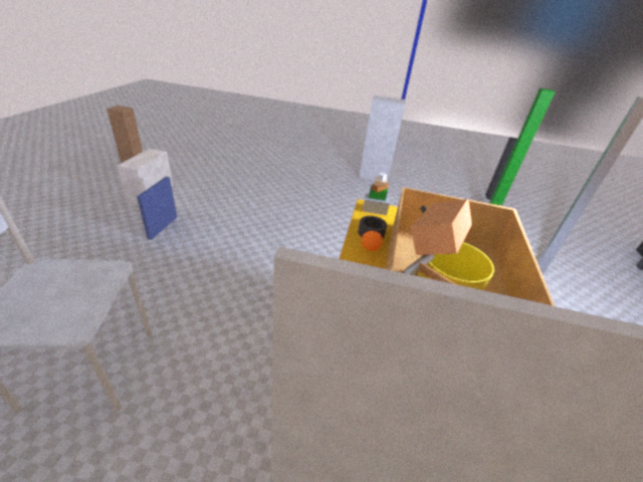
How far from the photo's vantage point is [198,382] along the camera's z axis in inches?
60.70

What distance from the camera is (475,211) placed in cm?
124.7

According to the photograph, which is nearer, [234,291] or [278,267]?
[278,267]

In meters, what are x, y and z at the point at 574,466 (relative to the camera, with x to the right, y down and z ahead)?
(0.334, 0.298, 0.450)

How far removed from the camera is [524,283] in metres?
0.990

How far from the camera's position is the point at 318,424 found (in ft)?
1.777

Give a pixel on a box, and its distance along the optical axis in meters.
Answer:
(441, 228), 0.923 meters

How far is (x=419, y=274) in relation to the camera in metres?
1.068

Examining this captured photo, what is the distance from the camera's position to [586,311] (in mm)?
2153

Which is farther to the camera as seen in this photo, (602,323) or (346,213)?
(346,213)

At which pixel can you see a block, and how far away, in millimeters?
[376, 206], 1409 millimeters

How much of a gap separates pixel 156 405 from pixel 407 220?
1300 millimetres

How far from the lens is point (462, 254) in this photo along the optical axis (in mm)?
1111

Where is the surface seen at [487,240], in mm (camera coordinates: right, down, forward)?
(634, -2, 1298)

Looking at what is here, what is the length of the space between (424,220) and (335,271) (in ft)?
2.307

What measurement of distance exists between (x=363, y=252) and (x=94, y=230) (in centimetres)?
207.5

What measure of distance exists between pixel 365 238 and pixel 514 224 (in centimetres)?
51.2

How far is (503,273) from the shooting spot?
1.162 meters

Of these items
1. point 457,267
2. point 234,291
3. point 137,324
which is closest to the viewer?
point 457,267
